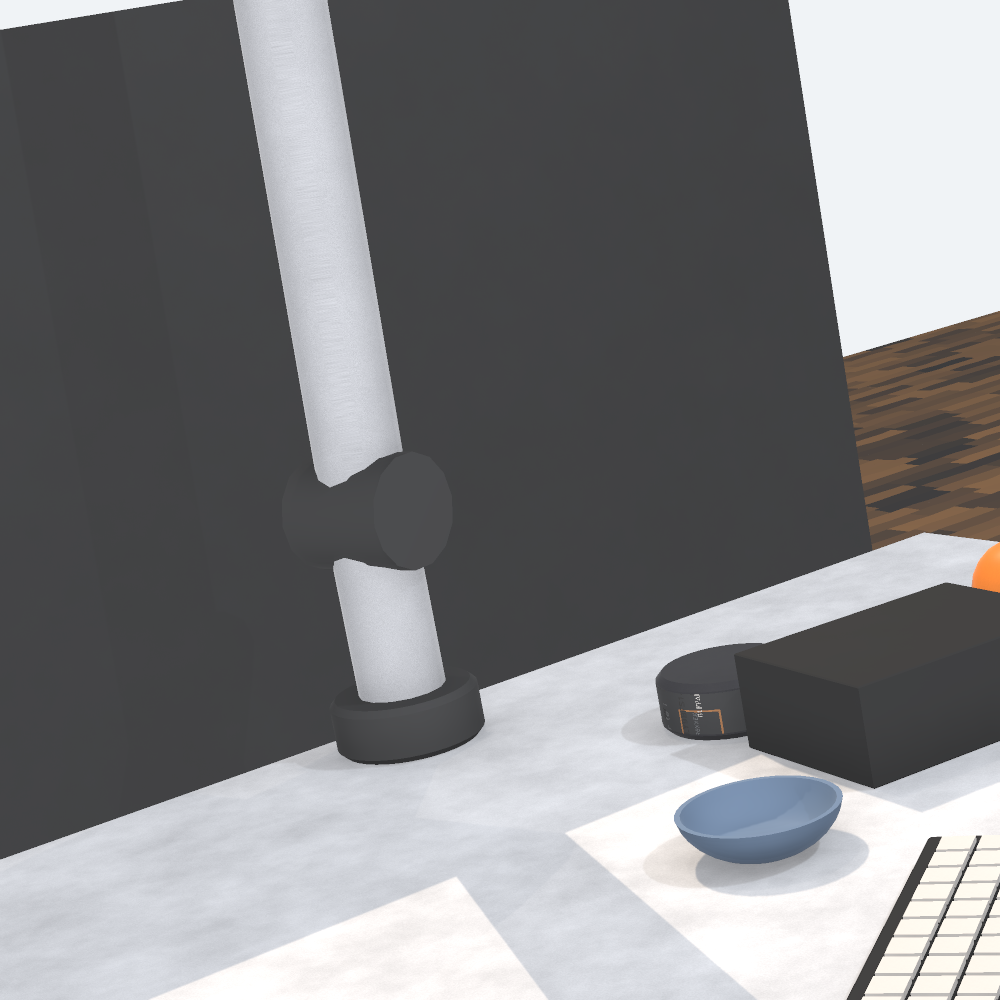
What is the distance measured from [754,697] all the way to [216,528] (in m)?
0.406

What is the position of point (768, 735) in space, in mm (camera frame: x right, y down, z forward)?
(152, 133, 1292)

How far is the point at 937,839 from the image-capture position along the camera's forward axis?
3.571ft

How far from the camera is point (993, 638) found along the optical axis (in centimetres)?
124.0

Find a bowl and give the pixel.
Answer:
(760, 817)

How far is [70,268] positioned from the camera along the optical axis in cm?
144.1

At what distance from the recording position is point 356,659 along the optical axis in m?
1.423

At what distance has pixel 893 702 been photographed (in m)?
1.211

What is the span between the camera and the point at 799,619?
5.120 feet

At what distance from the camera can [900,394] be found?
6176 millimetres

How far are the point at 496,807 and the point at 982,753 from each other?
27.2 centimetres

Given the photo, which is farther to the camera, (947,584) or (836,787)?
(947,584)

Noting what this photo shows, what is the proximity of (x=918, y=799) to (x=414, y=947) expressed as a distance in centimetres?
27.6

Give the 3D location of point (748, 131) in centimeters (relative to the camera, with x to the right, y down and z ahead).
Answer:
(18.7, -27.7, 171.6)

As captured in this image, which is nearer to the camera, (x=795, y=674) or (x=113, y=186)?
(x=795, y=674)

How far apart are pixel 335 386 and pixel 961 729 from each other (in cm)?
42.4

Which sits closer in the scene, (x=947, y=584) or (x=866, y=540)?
(x=947, y=584)

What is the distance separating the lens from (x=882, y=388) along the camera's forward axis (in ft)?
20.711
